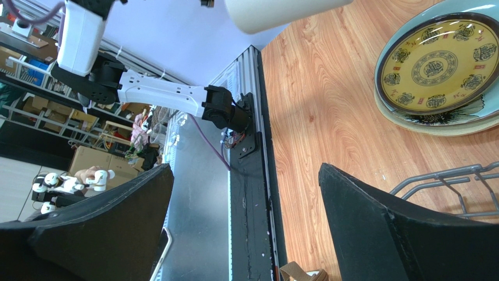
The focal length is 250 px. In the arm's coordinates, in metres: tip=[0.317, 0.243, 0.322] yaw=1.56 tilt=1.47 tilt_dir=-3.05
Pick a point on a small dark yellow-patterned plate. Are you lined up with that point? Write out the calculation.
Small dark yellow-patterned plate: at (442, 64)
Going straight down, the gripper lands at: (409, 236)
Error right in the picture ≈ 0.118 m
Error up in the picture ≈ 0.211 m
Picture right, in the arm's axes = (cos(yaw), sin(yaw)) = (cos(1.56), sin(1.56)) = (0.011, 1.000)
Picture up, in the arm's axes = (-sin(yaw), cos(yaw)) = (-1.000, 0.011)
Move = error right × picture right + error up × picture up = 0.118 × (0.011, 1.000) + 0.211 × (-1.000, 0.011) = (-0.210, 0.120) m
Goal = tip + move = (0.317, 0.243) + (-0.210, 0.120) = (0.107, 0.363) m
Distance to move = √((-0.210)² + 0.120²) = 0.242 m
Lined up (within 0.02 m)? 0.242 ≥ 0.02, so no
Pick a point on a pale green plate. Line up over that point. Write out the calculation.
Pale green plate: at (382, 56)
Going straight down, the gripper lands at: (409, 236)
Error right in the picture ≈ 0.054 m (measured parallel to the ground, though from here the point appears left of the landing spot)
Error up in the picture ≈ 0.272 m
Picture right, in the arm's axes = (cos(yaw), sin(yaw)) = (cos(1.56), sin(1.56)) = (0.011, 1.000)
Picture up, in the arm's axes = (-sin(yaw), cos(yaw)) = (-1.000, 0.011)
Move = error right × picture right + error up × picture up = 0.054 × (0.011, 1.000) + 0.272 × (-1.000, 0.011) = (-0.271, 0.057) m
Goal = tip + move = (0.317, 0.243) + (-0.271, 0.057) = (0.046, 0.300) m
Distance to move = √((-0.271)² + 0.057²) = 0.277 m
Lined up before the move (within 0.02 m)? 0.277 ≥ 0.02, so no
